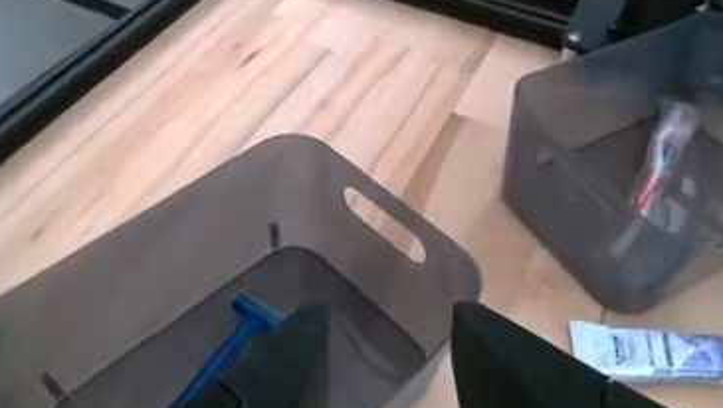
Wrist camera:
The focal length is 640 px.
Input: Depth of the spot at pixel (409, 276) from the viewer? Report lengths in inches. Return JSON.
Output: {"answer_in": 13.0}
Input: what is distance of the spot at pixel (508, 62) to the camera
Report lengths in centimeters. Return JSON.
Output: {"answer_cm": 52.7}
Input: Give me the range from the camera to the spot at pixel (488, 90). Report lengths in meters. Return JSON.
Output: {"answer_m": 0.503}
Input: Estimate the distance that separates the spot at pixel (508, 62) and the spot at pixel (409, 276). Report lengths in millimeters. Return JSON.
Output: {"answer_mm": 265}
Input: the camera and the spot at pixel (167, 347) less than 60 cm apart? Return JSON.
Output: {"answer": true}
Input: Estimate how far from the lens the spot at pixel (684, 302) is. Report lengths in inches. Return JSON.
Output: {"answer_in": 15.0}
